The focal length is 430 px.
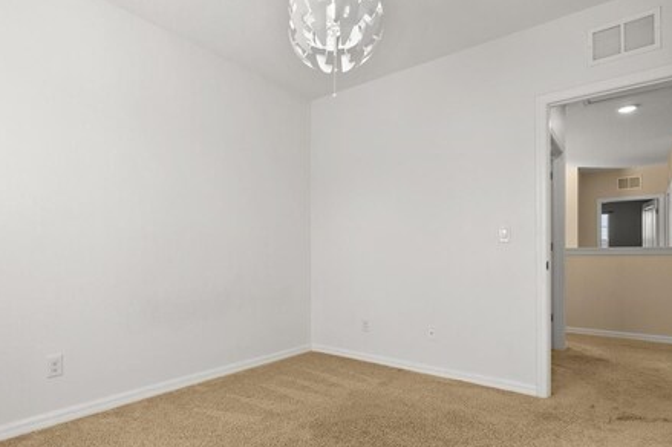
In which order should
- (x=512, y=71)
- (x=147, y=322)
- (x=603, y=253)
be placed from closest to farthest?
(x=147, y=322) < (x=512, y=71) < (x=603, y=253)

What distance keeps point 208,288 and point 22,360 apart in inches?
54.5

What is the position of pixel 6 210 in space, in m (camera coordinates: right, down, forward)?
(-1.81, -0.07, 2.26)

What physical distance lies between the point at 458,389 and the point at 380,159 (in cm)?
208

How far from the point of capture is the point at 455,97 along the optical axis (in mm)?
3708

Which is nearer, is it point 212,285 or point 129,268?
point 129,268

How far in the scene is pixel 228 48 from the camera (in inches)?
138

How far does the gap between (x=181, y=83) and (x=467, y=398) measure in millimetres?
3108

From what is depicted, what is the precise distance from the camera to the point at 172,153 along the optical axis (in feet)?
10.5

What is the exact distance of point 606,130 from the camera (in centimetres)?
601

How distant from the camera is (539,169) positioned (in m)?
3.26

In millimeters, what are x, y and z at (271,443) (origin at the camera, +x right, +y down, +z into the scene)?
(-344, 1170, 2197)

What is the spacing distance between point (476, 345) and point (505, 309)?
36cm

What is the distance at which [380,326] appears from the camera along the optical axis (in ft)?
13.0

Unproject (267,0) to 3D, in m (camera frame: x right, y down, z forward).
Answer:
(-0.46, -1.42, 2.89)

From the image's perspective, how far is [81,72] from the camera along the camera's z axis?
8.79 feet

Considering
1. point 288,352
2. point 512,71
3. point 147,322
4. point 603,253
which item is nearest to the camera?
point 147,322

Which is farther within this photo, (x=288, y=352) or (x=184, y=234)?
(x=288, y=352)

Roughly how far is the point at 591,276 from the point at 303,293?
12.5 feet

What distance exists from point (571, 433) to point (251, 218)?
2.78 m

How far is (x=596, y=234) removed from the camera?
256 inches

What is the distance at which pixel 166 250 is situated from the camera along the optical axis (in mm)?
3099

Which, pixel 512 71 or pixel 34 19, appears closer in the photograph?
pixel 34 19
